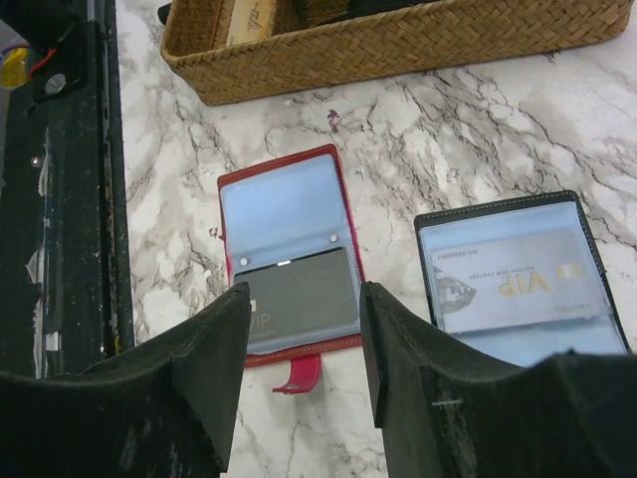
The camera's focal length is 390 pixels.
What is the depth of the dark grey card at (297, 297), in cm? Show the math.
Physical size ~ 5.3 cm
Opposite edges: (289, 262), (307, 334)
Size in pixels = sqrt((307 - 289)**2 + (334 - 262)**2) = 74 px
Distance from the camera = focal length * physical size / size in pixels = 390 * 5.3 / 74 = 27.9 cm
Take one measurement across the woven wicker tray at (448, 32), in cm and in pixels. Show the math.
Physical size ~ 29.8 cm
Opposite edges: (161, 52), (538, 52)
Size in pixels = 538 - 161 = 377 px
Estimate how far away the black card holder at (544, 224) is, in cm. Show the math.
Physical size ~ 10.4 cm
Opposite edges: (427, 299), (604, 269)
Size in pixels = sqrt((604 - 427)**2 + (299 - 269)**2) = 180 px
Distance from the camera = focal length * physical size / size in pixels = 390 * 10.4 / 180 = 22.5 cm
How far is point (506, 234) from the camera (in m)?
0.247
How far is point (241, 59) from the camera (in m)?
0.312
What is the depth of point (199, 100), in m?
0.384
